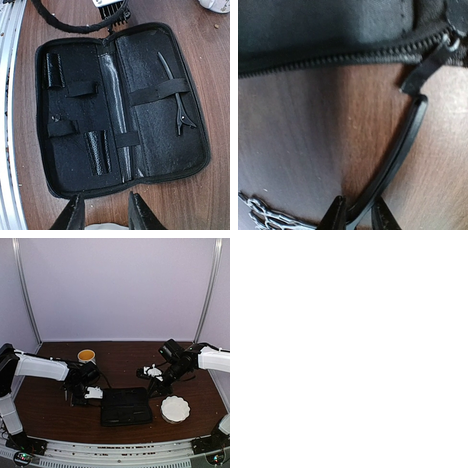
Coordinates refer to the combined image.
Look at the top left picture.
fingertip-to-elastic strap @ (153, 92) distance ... 15.1 centimetres.
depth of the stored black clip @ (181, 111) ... 18.2 centimetres.
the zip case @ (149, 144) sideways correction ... Right: 5.5 centimetres.
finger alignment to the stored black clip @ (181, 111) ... Right: 9.2 centimetres, up: 1.7 centimetres.
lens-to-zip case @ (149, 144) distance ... 19.5 centimetres.
